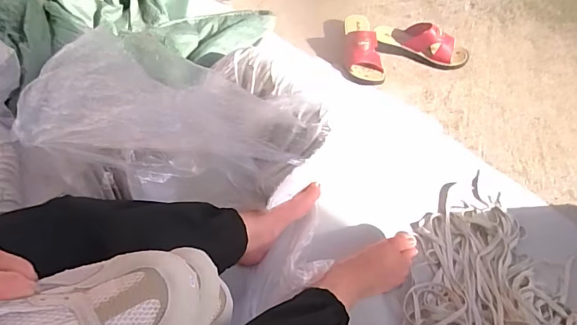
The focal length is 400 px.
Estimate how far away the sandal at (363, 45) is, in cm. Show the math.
Edge pixels: (354, 14), (370, 84)
Real size ~ 17.7 cm
Size in pixels = sqrt((370 - 354)**2 + (84 - 14)**2) = 72 px
Depth = focal length * real size / size in pixels = 400 * 17.7 / 72 = 98.3 cm
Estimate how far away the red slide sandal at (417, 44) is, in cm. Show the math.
Edge pixels: (375, 27), (466, 63)
Real size ~ 23.8 cm
Size in pixels = sqrt((466 - 375)**2 + (63 - 27)**2) = 98 px
Depth = focal length * real size / size in pixels = 400 * 23.8 / 98 = 97.1 cm
